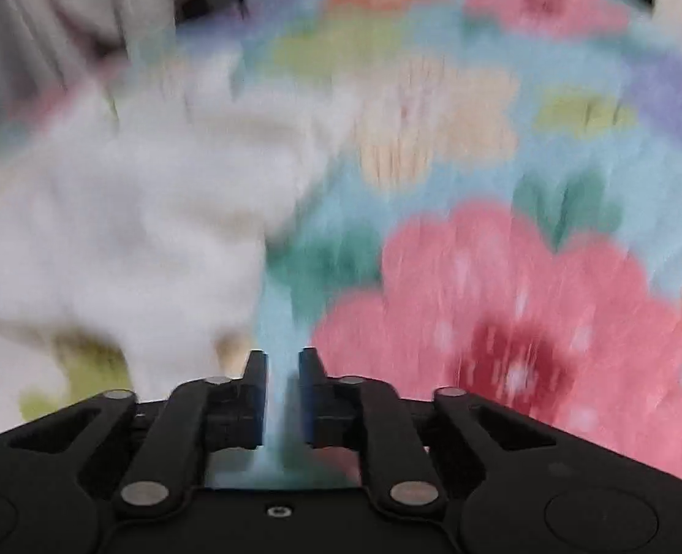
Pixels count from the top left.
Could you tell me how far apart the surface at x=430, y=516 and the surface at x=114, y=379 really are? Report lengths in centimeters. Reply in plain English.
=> Just about 16.1 cm.
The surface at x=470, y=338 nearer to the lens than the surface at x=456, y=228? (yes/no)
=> yes
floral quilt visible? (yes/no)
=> yes
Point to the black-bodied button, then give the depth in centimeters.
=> No black-bodied button in view, so I can't say.
